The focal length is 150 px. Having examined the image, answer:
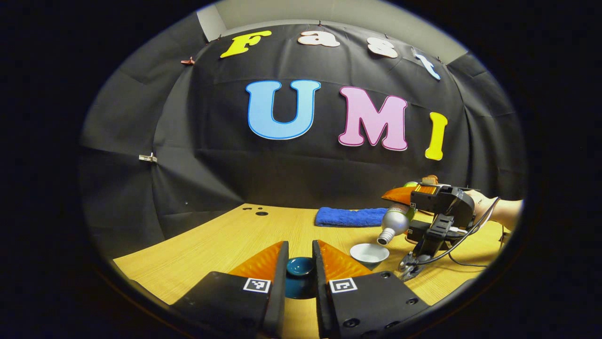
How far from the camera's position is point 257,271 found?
0.075 m

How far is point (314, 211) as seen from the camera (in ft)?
2.267

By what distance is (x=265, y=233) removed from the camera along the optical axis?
0.412 meters

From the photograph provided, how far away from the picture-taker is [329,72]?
1.882 feet

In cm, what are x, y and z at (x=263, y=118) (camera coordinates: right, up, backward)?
(-16.2, 27.7, -60.4)

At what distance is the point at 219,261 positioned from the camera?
0.226m

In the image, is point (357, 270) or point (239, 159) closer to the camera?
point (357, 270)

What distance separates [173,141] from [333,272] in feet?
2.599

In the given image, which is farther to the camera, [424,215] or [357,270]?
[424,215]

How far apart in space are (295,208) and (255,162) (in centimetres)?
31.6

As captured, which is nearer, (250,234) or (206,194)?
(250,234)

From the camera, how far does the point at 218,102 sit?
58.8 cm

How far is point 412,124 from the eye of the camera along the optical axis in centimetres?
60.1

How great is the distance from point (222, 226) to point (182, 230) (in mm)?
317

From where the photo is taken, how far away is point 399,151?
0.631 meters

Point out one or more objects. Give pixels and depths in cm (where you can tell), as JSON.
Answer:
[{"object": "pale wooden tabletop", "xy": [225, 235], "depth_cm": 35.4}, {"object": "green label", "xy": [411, 214]}, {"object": "folded blue cloth", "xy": [350, 216], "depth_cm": 53.9}]

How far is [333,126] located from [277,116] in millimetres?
249

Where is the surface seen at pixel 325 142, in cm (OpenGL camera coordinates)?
(10.9, 15.5, -63.8)
